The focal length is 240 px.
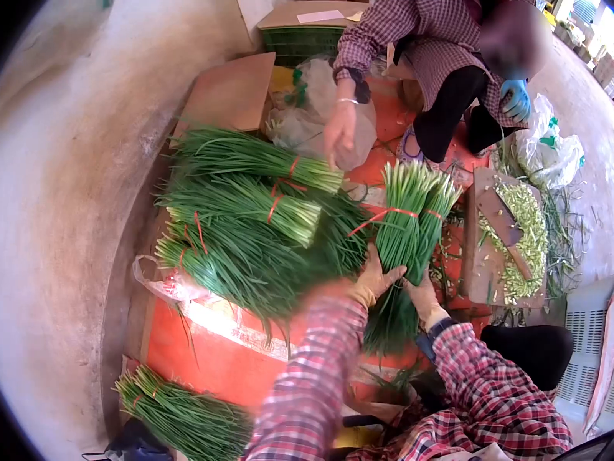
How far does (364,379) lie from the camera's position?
58.4 cm

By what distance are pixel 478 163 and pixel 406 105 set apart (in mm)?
384

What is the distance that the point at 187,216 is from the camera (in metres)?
0.65

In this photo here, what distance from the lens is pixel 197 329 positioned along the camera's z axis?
27.09 inches

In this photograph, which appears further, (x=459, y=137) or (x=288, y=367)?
(x=459, y=137)

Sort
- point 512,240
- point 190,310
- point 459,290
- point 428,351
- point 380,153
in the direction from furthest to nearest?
point 380,153 > point 190,310 > point 459,290 > point 512,240 > point 428,351

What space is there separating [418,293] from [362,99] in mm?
483

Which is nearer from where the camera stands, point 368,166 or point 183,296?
point 183,296

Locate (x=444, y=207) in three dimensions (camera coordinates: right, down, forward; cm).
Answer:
(37.0, -6.2, 55.7)

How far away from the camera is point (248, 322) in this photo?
68.0cm

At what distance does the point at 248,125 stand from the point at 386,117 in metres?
0.55

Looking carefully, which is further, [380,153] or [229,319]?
[380,153]

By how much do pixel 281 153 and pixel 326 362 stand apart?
52.4cm

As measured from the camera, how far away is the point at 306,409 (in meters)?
0.22

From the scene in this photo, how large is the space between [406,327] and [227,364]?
21.83 inches

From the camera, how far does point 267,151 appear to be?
2.026ft

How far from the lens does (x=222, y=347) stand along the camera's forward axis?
0.66 metres

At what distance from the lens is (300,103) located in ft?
2.72

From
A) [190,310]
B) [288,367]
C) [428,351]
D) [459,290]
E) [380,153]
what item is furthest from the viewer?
[380,153]

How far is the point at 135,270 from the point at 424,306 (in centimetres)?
91.5

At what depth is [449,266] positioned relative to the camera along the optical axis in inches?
25.51

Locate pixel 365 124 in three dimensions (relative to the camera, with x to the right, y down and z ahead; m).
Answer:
(0.179, -0.336, 0.675)

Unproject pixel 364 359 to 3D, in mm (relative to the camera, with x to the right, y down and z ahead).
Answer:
(155, 361, 575)
